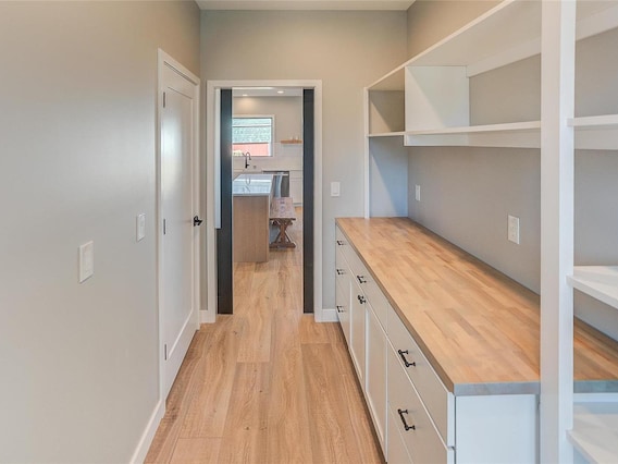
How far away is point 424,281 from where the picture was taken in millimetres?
2059

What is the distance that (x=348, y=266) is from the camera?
10.7ft

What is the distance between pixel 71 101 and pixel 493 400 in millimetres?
1451

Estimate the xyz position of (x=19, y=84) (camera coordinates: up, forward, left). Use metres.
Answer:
(0.35, 1.13, 0.69)

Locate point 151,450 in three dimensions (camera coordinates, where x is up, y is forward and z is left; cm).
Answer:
(-104, 228, 75)

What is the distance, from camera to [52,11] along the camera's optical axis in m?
1.31

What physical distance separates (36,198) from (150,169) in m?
1.19

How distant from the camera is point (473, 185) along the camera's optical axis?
2.57 m

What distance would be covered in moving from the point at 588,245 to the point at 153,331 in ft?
6.50

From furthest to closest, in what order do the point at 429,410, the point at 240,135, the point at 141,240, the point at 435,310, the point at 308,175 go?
the point at 240,135
the point at 308,175
the point at 141,240
the point at 435,310
the point at 429,410

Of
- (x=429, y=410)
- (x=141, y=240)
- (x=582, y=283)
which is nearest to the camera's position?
(x=582, y=283)

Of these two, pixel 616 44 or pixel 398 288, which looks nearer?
pixel 616 44

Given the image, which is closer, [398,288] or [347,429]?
[398,288]

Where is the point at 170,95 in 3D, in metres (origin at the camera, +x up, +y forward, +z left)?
(0.82, 2.87, 0.83)

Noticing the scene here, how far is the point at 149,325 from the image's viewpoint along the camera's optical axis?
2389 mm

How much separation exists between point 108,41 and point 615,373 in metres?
1.93

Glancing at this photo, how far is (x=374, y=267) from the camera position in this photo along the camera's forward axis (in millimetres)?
2299

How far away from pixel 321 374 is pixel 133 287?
1484 millimetres

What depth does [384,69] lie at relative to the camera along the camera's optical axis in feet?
12.9

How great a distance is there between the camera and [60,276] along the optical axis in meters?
1.37

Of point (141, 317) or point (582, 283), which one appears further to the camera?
point (141, 317)

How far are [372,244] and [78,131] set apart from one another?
71.8 inches

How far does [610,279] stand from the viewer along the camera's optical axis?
3.65 feet
